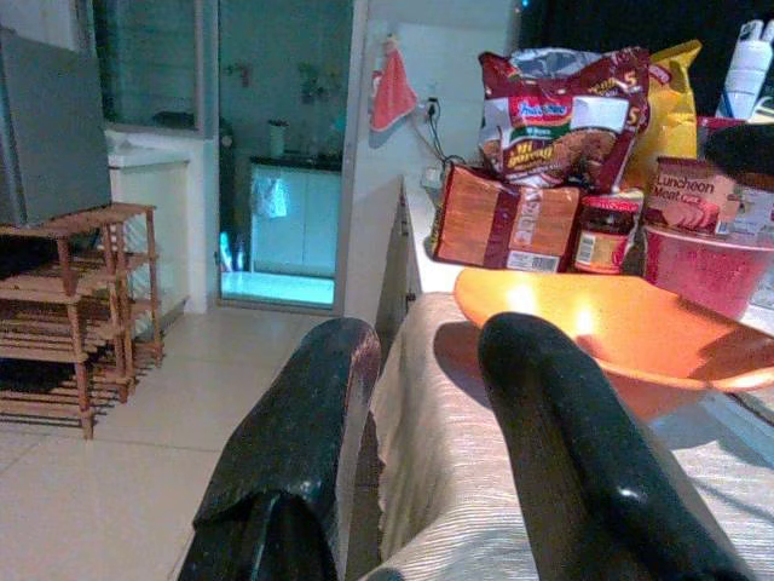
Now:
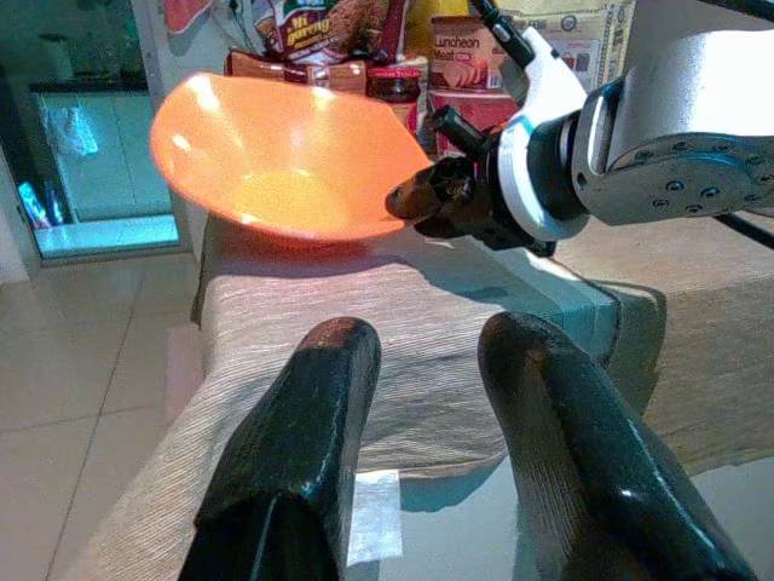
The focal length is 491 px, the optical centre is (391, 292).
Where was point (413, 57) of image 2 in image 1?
[627, 189]
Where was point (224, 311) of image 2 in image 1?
[453, 437]
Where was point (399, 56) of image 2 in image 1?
[615, 188]
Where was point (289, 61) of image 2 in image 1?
[506, 180]
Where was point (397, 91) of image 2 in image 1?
[610, 222]
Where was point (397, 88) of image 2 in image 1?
[610, 220]
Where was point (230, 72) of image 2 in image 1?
[449, 184]
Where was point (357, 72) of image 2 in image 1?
[569, 198]
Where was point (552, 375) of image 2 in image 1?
on the gripper
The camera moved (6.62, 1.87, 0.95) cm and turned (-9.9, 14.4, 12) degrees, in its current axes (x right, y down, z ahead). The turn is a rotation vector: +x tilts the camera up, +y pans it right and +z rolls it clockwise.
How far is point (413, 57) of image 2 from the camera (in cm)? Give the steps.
Match in image 1: (627, 189)
Lens distortion: small
Corrected for the turn = (627, 189) rotated by (9.9, -14.4, -12) degrees = (465, 74)
Shift in x = 465 - 413 = 52 px
Pixels from centre = 465 - 391 = 74 px
Depth = (focal length * move right - pixels from centre * move ahead) / shift = (491 * 6.62 - 74 * 0.95) / 52 = (3250.42 - 70.3) / 52 = 3180.12 / 52 = 61.2 cm
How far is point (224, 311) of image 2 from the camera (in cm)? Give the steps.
Match in image 1: (453, 437)
Lens distortion: small
Corrected for the turn = (453, 437) rotated by (9.9, -14.4, -12) degrees = (349, 345)
Shift in x = 349 - 224 = 125 px
Pixels from centre = 349 - 391 = -42 px
Depth = (focal length * move right - pixels from centre * move ahead) / shift = (491 * 6.62 - (-42) * 0.95) / 125 = (3250.42 - (-39.9)) / 125 = 3290.32 / 125 = 26.3 cm
